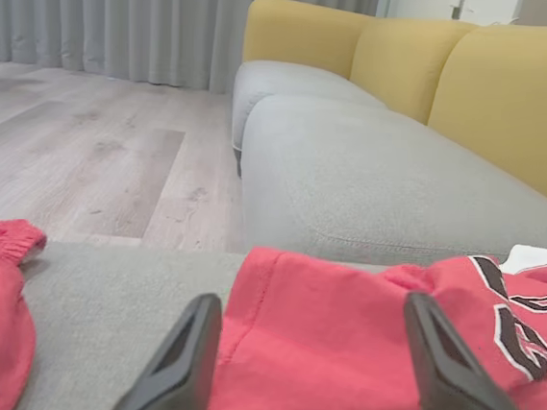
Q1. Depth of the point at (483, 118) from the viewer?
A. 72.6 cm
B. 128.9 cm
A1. B

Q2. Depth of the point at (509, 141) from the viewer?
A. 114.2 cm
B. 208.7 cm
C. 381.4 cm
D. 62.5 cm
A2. A

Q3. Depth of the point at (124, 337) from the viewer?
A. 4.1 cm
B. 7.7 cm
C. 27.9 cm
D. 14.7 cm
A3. C

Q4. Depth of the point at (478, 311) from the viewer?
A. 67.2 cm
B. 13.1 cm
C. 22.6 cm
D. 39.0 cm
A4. C

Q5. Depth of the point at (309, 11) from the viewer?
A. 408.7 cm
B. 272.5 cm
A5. B

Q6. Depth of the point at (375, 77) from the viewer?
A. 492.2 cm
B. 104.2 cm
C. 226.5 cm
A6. C

